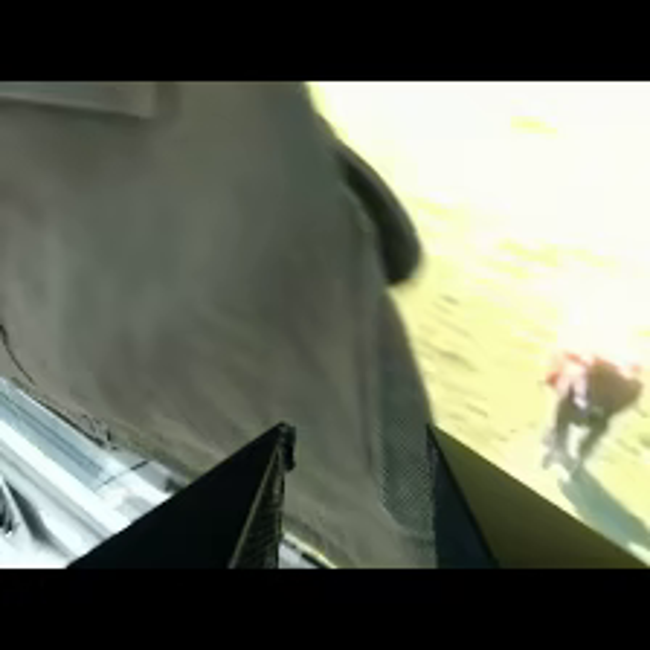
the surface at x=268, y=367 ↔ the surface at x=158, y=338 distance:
6 cm
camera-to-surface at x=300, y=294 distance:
23 cm
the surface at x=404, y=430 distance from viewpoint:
23 cm
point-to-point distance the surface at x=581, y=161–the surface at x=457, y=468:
8 cm
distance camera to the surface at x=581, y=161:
15 cm
